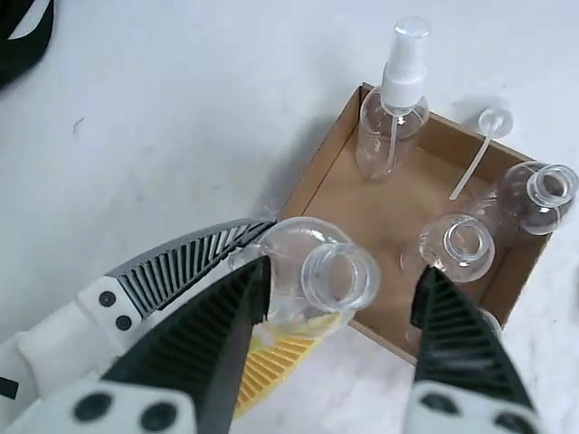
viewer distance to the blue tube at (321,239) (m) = can't see any blue tube
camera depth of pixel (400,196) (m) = 0.33
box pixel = (336,163)
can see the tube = yes
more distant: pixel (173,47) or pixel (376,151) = pixel (173,47)
